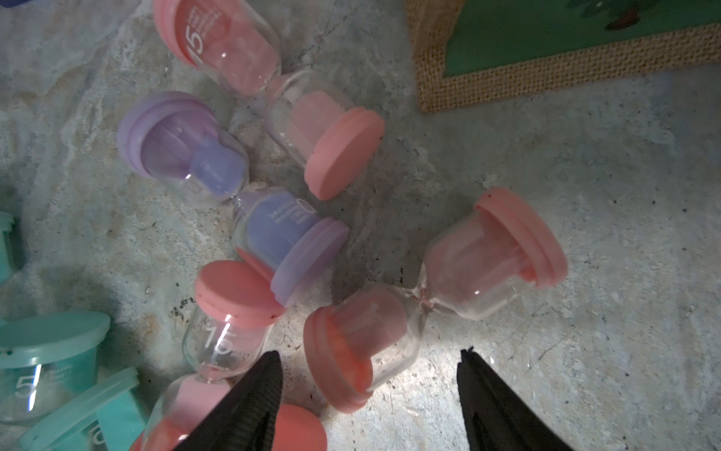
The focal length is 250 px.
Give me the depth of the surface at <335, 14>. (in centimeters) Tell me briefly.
That's 13.8 centimeters.

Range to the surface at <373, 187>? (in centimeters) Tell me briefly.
I'd estimate 13.8 centimeters.

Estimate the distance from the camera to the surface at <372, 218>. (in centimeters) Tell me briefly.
Approximately 13.8 centimeters.

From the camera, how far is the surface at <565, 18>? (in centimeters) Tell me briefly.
Around 10.5 centimeters.

